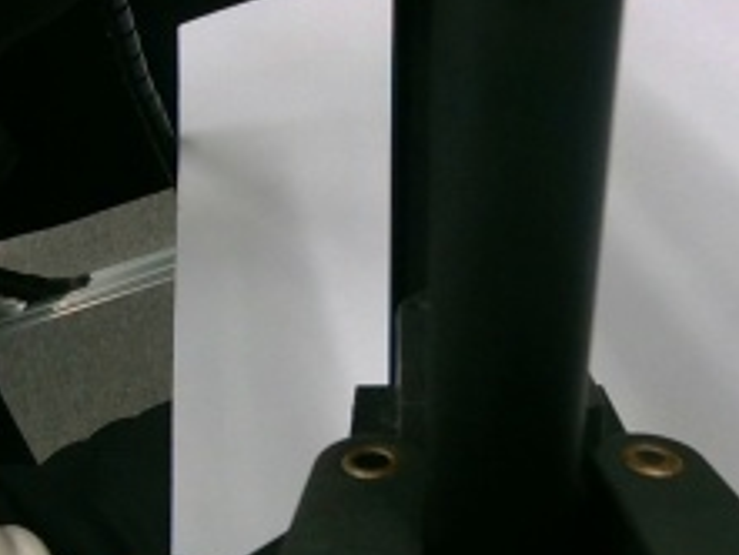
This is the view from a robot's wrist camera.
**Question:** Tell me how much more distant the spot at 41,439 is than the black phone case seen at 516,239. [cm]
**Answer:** 109.2

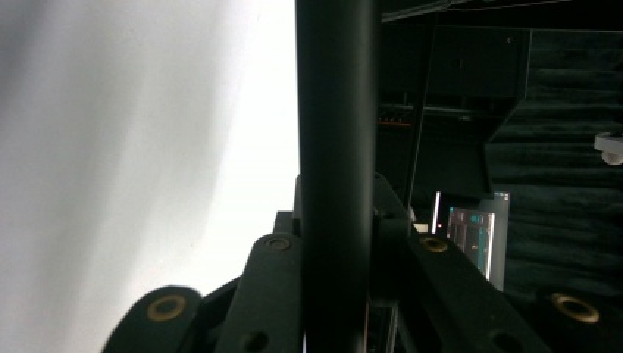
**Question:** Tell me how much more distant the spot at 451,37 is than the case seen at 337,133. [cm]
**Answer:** 149.5

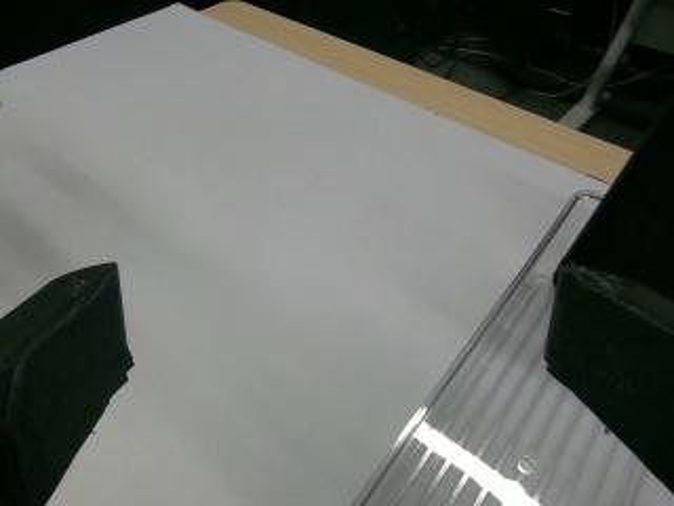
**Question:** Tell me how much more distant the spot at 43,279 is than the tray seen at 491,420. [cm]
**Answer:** 4.3

